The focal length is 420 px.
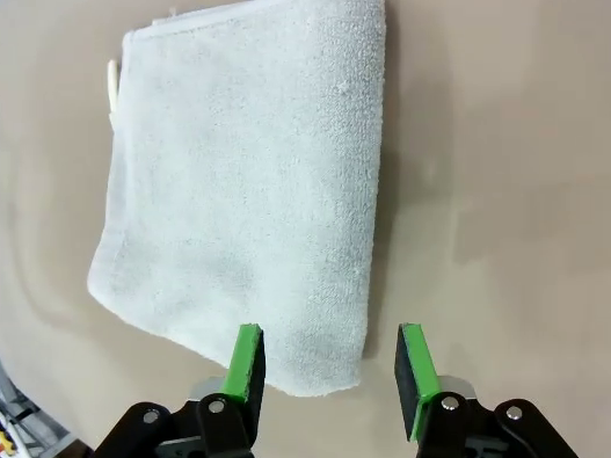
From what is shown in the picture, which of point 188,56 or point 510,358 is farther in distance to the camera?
point 188,56

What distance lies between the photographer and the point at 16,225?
0.40 m

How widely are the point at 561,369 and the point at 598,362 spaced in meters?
0.02

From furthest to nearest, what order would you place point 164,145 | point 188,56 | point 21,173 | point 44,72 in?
point 21,173, point 44,72, point 164,145, point 188,56

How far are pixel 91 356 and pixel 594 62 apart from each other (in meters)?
0.47

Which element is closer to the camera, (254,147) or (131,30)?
(254,147)

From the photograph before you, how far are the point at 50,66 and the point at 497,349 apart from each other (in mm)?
386

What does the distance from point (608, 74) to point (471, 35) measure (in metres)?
0.06

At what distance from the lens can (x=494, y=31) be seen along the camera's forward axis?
15.0 centimetres

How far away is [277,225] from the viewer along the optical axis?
20.8 centimetres

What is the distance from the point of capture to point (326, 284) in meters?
0.20

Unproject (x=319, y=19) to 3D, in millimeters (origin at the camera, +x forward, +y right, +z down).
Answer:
(168, 6, -92)

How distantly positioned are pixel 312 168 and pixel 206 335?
12.8 cm

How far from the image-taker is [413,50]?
0.17 meters

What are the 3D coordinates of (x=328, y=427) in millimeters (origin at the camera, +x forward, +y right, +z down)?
(254, 15, 130)

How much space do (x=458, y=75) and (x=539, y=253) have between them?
0.09 m

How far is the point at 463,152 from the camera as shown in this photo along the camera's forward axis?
172mm

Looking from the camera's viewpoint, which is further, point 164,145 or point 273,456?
point 273,456

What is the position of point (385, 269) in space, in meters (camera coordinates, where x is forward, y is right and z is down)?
(0.205, 0.040, 0.020)

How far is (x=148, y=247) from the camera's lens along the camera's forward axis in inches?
10.34

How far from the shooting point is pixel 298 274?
0.675 feet

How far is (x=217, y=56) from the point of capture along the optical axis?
0.699ft

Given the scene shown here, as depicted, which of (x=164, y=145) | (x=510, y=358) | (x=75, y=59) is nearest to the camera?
(x=510, y=358)
